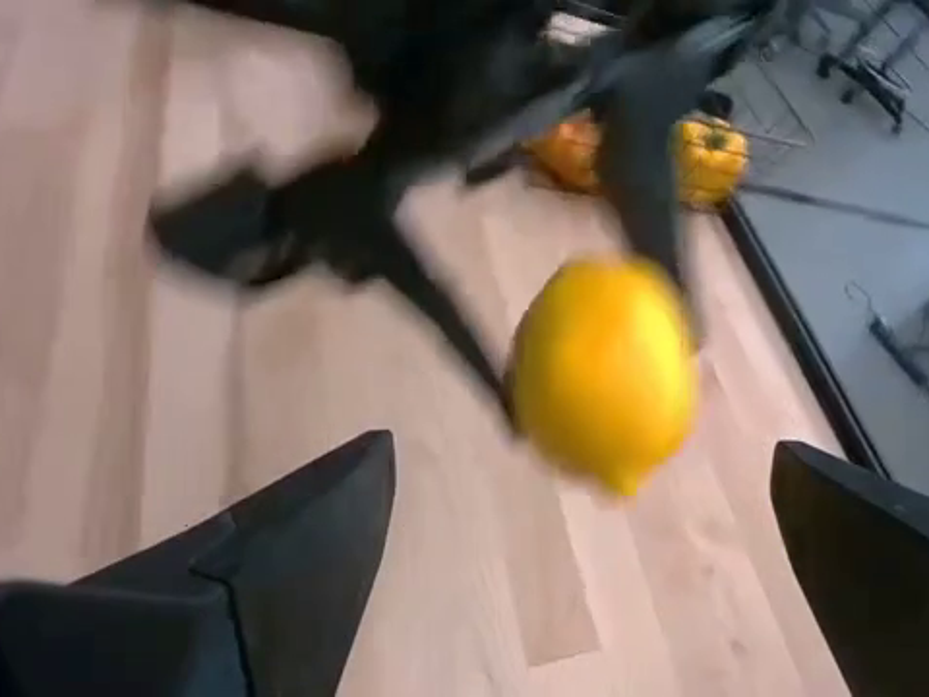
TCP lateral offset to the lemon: right 0.6 cm
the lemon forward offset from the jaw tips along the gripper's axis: 4.3 cm
